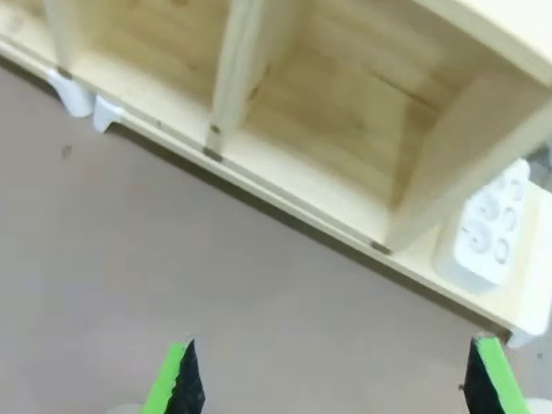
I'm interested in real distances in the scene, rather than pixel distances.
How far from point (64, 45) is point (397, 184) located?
0.37 meters

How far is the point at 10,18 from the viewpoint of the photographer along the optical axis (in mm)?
482

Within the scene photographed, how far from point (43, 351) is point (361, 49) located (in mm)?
453

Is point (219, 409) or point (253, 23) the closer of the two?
point (253, 23)

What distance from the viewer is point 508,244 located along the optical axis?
1.555 ft

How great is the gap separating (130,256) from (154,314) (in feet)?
0.21

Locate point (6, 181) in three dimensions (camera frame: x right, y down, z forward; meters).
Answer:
(-0.295, -0.028, 0.479)

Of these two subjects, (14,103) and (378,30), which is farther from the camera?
(14,103)

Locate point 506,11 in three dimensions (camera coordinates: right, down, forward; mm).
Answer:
(124, -108, 232)

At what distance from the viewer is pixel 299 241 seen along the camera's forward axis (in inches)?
20.65

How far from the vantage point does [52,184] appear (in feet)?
1.61

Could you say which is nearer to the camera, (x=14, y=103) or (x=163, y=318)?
(x=163, y=318)

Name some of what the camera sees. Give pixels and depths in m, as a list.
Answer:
- white power strip (490, 237): 0.473 m
- wooden shelf (334, 85): 0.529 m

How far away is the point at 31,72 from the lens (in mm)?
537

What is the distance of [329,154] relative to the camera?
0.49 m

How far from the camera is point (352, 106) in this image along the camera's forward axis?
1.719ft

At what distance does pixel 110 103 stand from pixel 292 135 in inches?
7.60

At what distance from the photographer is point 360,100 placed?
0.53 meters
